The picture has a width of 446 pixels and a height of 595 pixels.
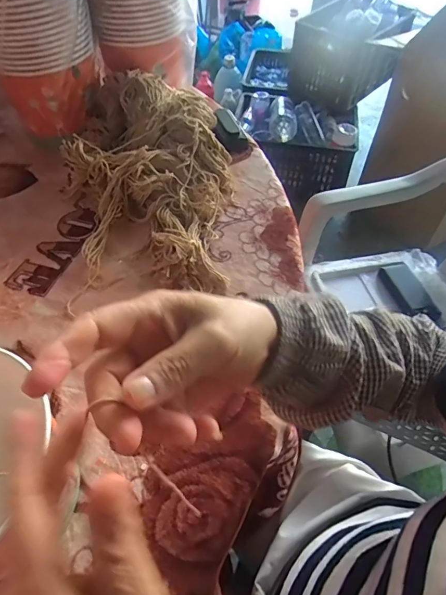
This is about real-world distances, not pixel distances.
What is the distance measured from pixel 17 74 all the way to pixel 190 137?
0.25m

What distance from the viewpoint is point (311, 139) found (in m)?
1.50

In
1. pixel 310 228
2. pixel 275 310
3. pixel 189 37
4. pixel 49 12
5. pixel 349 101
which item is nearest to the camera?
pixel 275 310

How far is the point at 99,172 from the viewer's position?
0.57 m

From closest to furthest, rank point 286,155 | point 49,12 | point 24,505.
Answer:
1. point 24,505
2. point 49,12
3. point 286,155

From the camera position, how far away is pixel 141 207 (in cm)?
57.0

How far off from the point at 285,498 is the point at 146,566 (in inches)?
15.28

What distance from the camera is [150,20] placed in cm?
59.0

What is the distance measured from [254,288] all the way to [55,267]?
0.863ft

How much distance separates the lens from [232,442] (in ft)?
1.29

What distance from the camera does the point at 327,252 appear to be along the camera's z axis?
1.71 meters

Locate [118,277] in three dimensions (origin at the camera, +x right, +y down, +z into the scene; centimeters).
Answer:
(-13.4, -2.5, 51.5)

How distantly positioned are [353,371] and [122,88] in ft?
1.81

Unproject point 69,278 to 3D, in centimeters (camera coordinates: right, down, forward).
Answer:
(-19.7, -2.4, 51.5)

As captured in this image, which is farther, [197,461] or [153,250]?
[153,250]

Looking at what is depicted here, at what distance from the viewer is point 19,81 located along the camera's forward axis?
573mm

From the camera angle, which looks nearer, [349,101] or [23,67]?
[23,67]

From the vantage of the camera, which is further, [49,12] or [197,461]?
[49,12]

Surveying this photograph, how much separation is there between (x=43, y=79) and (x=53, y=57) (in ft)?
0.13

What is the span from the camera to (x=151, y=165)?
21.72 inches

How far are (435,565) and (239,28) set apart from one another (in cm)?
224.8

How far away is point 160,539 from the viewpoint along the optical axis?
13.51 inches

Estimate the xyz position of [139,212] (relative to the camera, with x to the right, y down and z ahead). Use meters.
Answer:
(-0.120, -0.121, 0.573)
